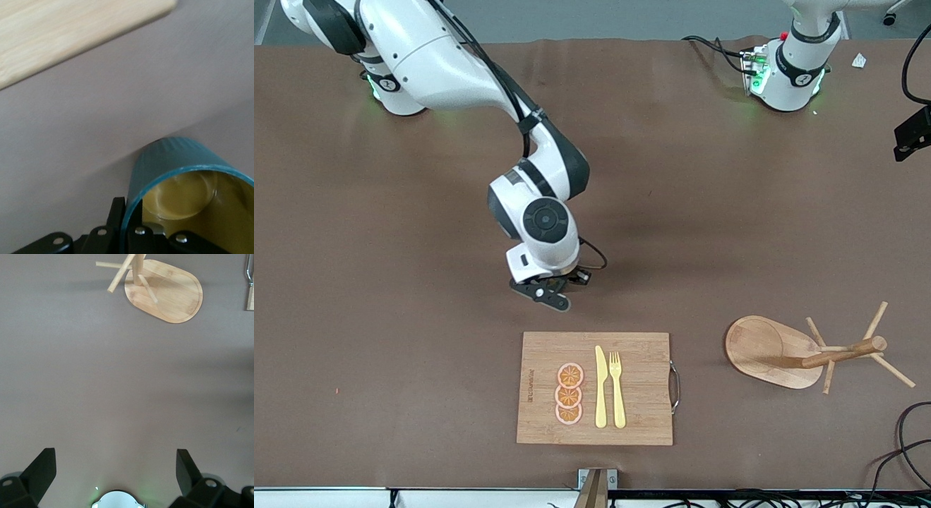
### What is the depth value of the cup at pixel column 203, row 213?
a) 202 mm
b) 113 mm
a

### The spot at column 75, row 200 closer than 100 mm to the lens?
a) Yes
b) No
b

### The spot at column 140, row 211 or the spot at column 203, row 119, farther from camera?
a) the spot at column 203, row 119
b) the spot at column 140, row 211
a

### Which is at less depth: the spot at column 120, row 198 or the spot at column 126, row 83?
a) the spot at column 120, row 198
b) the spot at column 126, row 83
a

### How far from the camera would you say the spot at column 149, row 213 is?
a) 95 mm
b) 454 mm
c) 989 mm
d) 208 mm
d

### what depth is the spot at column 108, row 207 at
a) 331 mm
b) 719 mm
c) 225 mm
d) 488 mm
c

